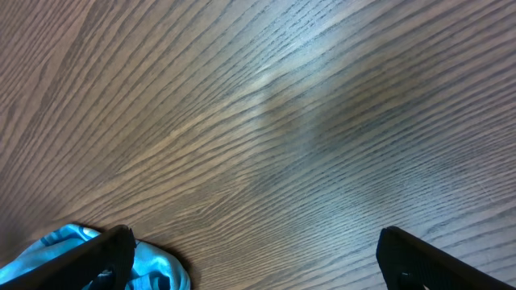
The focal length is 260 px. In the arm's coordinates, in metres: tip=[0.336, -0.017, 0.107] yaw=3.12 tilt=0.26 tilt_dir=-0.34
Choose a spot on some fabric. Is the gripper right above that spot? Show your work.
Fabric: pixel (158, 273)
Where the gripper would land: (293, 140)
Gap right in the image ≈ -0.134 m
Gap up in the image ≈ -0.159 m
Image right, in the arm's axes = (cos(yaw), sin(yaw)) = (cos(3.12), sin(3.12)) = (-1.000, 0.022)
Image up, in the arm's axes = (-sin(yaw), cos(yaw)) = (-0.022, -1.000)
Move = gap right · image right + gap up · image up = -0.134 · (-1.000, 0.022) + (-0.159) · (-0.022, -1.000) = (0.137, 0.156) m
New position = tip + move = (0.336, -0.017) + (0.137, 0.156) = (0.473, 0.139) m
Length of the move = √(0.137² + 0.156²) = 0.208 m
Lined up (within 0.02 m)? 0.208 ≥ 0.02, so no
